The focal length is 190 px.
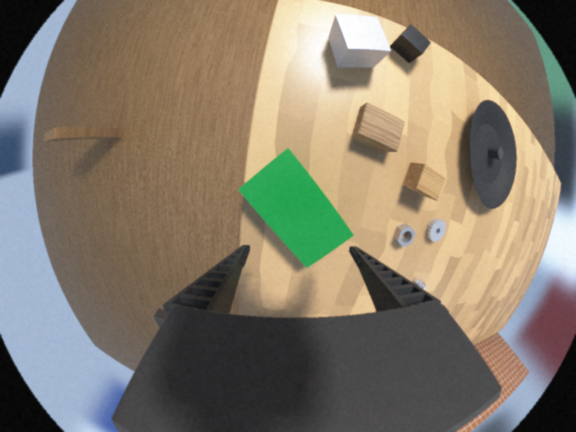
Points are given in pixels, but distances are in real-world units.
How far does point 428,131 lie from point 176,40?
65.14 inches

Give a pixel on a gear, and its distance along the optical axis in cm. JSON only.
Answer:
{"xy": [436, 229], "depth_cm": 21.5}

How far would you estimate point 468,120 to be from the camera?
6.87 inches

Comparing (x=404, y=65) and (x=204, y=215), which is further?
(x=204, y=215)

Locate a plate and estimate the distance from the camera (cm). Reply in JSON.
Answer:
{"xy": [486, 165], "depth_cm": 18.8}

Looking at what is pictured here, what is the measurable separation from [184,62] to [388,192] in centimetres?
146.7

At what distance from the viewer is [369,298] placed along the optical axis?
26.0cm

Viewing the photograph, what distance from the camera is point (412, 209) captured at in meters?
0.218

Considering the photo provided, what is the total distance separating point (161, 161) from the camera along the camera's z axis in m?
1.093

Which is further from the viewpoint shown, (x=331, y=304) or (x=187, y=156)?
(x=187, y=156)

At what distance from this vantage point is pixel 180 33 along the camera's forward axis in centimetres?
79.7

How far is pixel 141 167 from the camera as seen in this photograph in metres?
1.102

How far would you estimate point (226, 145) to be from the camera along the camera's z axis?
3.509 ft

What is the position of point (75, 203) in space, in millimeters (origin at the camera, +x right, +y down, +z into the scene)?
(-2346, -134, 1187)

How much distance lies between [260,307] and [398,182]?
0.257m

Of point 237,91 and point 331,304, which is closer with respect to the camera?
point 331,304

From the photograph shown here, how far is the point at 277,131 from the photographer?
0.195 metres

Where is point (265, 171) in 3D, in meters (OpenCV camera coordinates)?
(-0.021, -0.041, 0.172)

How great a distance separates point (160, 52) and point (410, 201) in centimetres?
173.8

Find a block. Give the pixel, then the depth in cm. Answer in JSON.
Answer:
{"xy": [296, 209], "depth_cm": 18.2}

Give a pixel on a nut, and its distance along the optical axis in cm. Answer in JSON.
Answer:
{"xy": [408, 236], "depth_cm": 22.3}
